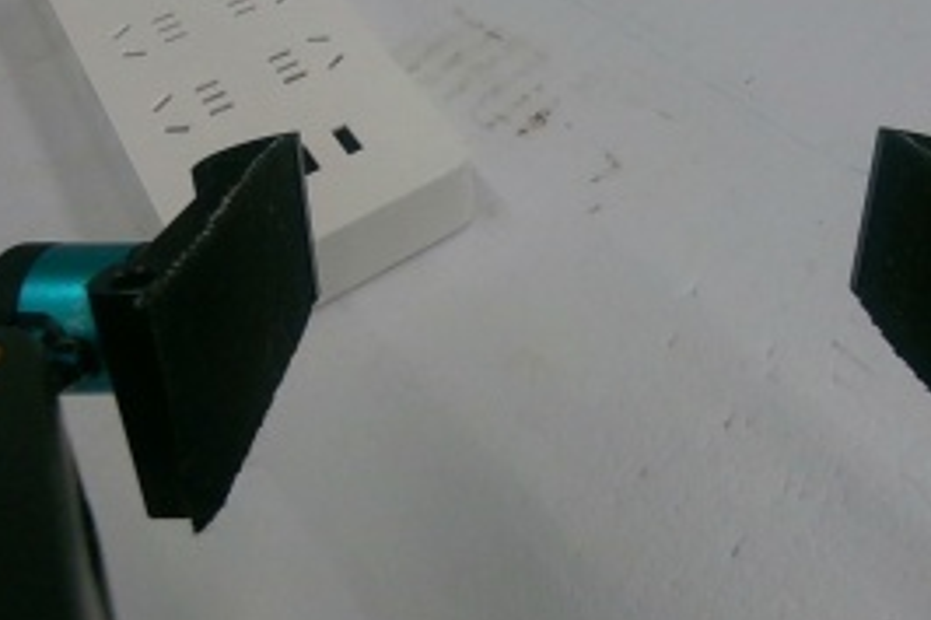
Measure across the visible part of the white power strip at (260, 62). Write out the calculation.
Actual span ~ 8.5 cm
Edge pixels: (121, 138), (352, 12)
Span in pixels = sqrt((352 - 121)**2 + (138 - 12)**2) = 263 px
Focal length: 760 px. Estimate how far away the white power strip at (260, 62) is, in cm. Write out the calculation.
Depth = focal length * actual span / span in pixels = 760 * 8.5 / 263 = 24.6 cm
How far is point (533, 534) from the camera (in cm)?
18.8
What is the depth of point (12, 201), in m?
0.250
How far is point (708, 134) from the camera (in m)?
0.271
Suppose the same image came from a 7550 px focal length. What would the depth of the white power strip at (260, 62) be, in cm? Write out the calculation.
Depth = focal length * actual span / span in pixels = 7550 * 8.5 / 263 = 244.0 cm
